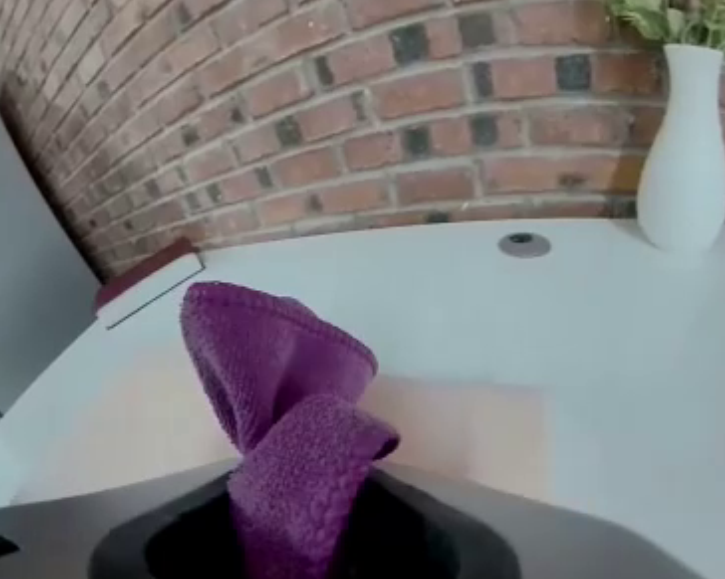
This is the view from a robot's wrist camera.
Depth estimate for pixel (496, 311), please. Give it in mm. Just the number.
271
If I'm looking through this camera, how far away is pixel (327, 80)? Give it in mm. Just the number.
362
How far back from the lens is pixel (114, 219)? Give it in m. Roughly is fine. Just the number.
0.65
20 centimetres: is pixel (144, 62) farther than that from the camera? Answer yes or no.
yes
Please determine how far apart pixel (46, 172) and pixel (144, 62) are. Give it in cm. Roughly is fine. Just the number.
65
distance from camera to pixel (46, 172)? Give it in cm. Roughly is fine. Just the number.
60
